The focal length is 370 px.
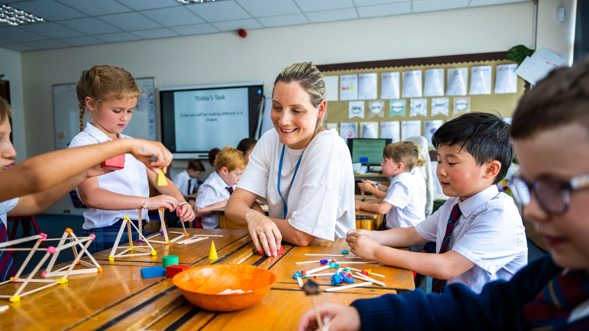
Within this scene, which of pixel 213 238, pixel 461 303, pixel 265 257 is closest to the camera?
pixel 461 303

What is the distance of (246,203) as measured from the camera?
5.78 feet

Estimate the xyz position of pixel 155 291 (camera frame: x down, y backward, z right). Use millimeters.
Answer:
(331, -960, -367)

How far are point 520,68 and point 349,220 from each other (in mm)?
4257

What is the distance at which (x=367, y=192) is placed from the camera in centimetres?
426

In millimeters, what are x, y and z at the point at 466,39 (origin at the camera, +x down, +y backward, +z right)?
(-1666, -4840, 2284)

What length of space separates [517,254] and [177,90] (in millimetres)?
5589

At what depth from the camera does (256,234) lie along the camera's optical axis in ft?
4.51

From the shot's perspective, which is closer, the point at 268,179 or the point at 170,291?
the point at 170,291

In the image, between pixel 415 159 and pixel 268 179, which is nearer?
pixel 268 179

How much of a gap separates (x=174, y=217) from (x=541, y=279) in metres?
3.61

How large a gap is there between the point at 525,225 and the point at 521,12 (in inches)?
106

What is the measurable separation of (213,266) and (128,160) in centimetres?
110

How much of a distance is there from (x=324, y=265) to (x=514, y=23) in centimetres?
495

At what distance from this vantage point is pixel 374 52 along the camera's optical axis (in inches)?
203

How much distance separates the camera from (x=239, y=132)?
5746 mm

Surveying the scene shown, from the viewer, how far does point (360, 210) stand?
2957mm

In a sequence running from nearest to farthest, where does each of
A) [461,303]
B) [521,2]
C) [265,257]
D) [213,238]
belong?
1. [461,303]
2. [265,257]
3. [213,238]
4. [521,2]

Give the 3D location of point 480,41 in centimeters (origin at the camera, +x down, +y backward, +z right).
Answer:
(-164, -480, 244)

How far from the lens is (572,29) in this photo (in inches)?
176

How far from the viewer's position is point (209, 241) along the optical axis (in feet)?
5.12

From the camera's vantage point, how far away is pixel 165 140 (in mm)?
6059

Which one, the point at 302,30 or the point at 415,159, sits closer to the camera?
the point at 415,159
